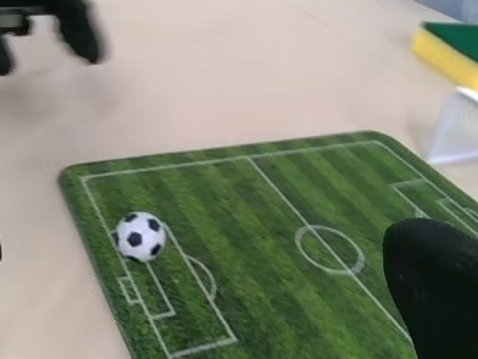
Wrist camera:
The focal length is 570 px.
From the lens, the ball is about 256 mm away.
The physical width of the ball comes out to 23 mm.
